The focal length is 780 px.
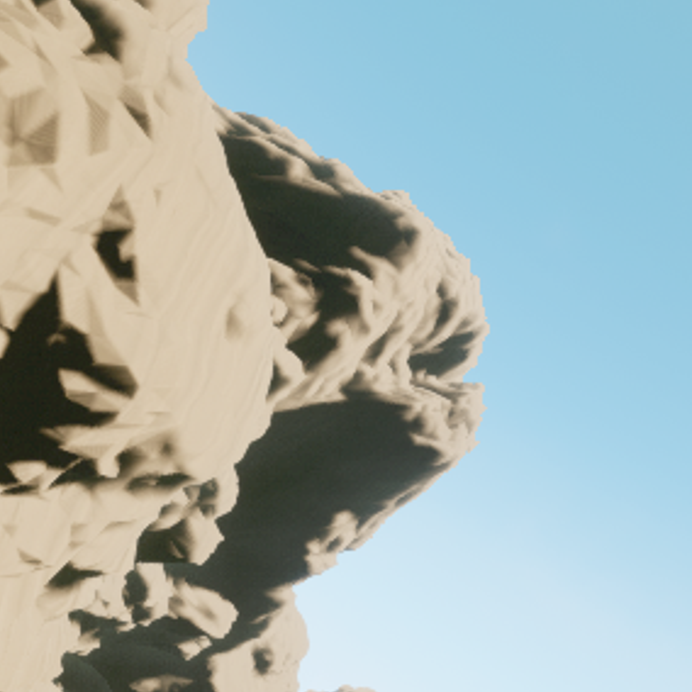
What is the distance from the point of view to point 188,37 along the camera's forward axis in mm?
35137

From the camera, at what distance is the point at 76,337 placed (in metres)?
19.8

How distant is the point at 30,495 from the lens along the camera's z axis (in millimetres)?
20049

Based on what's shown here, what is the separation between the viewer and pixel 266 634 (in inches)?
2340

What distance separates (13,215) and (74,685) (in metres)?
51.5

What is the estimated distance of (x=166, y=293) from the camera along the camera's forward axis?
22.2 metres

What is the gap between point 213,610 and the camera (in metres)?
50.3

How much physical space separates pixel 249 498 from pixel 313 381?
36.0ft

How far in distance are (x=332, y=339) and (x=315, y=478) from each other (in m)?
12.5

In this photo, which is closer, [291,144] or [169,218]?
[169,218]

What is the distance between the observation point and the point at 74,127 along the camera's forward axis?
1915 cm

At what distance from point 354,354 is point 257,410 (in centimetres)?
1832

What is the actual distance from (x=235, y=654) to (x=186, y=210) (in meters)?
45.0

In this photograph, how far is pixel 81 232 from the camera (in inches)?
792

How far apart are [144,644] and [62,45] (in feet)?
138

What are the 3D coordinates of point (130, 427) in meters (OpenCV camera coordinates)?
(-5.36, 2.28, 20.92)

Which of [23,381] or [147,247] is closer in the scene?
[23,381]

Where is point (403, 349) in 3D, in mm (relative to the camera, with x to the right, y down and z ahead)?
(4051, 565, 51842)

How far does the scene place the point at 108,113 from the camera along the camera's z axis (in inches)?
814

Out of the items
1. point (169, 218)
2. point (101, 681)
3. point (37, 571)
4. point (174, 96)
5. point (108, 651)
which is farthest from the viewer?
point (101, 681)

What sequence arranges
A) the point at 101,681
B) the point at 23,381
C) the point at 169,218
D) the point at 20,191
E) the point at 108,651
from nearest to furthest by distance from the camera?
1. the point at 20,191
2. the point at 23,381
3. the point at 169,218
4. the point at 108,651
5. the point at 101,681

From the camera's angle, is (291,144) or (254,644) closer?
(291,144)

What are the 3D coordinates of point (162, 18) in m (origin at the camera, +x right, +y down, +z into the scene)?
(-6.20, -11.33, 31.49)
